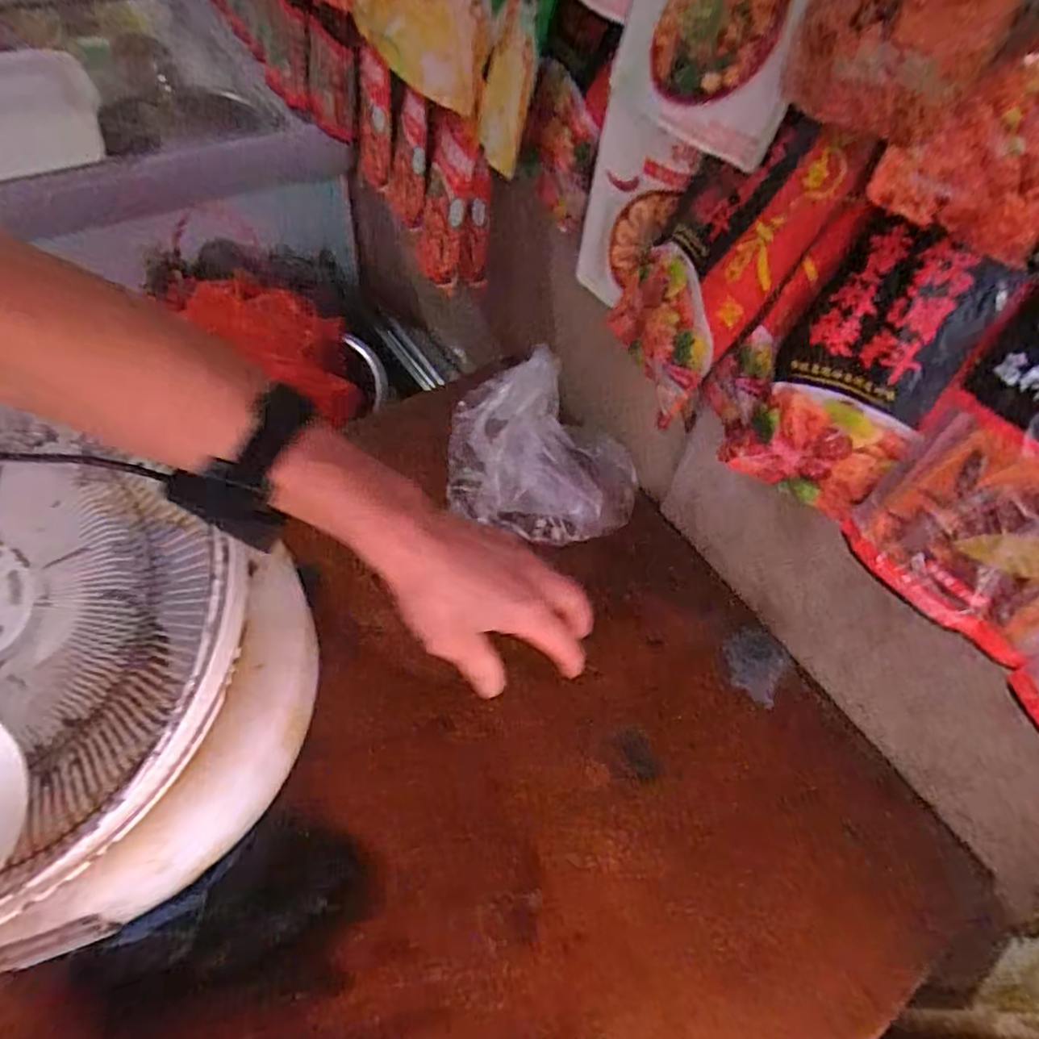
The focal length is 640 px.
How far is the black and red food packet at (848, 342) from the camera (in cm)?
45.7
